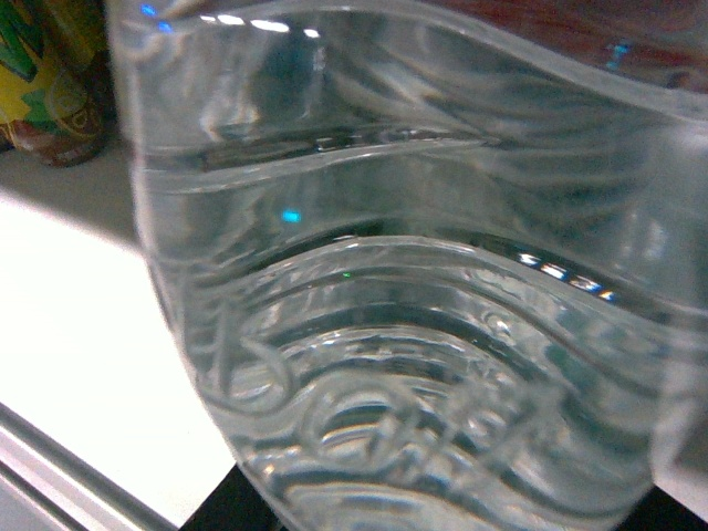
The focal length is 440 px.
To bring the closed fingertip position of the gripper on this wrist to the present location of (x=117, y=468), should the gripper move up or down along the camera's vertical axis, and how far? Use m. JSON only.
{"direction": "down", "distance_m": 0.063}

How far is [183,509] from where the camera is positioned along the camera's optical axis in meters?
0.181

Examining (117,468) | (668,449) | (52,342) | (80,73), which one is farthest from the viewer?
(80,73)

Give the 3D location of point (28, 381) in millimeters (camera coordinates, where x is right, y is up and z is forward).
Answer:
(-173, -55, 227)

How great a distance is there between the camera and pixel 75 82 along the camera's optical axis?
327 mm

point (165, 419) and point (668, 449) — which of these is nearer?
point (668, 449)

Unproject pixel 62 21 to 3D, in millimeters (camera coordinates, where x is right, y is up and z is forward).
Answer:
(-212, 179, 312)

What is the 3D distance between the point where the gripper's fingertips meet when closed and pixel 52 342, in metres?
0.229

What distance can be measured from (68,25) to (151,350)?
254 mm

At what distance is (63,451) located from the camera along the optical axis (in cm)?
20.4

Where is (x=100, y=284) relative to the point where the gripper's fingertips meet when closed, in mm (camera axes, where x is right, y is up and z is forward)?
(-168, 17, 166)

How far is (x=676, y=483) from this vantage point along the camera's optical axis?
0.166m

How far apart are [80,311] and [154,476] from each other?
0.118 meters

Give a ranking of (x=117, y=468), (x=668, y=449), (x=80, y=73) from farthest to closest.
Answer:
(x=80, y=73)
(x=117, y=468)
(x=668, y=449)

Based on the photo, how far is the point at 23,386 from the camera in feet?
0.738

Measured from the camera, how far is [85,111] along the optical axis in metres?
0.333

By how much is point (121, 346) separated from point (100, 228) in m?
0.106

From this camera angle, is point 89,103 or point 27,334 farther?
point 89,103

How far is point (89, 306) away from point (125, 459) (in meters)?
0.103

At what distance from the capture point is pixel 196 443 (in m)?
0.199

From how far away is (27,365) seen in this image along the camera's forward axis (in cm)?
23.4

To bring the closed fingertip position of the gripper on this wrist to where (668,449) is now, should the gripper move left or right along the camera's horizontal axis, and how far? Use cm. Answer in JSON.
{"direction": "right", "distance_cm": 8.9}

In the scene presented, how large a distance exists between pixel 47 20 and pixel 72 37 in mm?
23

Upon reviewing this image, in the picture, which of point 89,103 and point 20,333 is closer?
point 20,333

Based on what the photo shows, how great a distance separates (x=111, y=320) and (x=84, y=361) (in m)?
0.026

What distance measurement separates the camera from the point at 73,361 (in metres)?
0.233

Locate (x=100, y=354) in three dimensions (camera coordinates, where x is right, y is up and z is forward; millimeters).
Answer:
(-140, -43, 235)
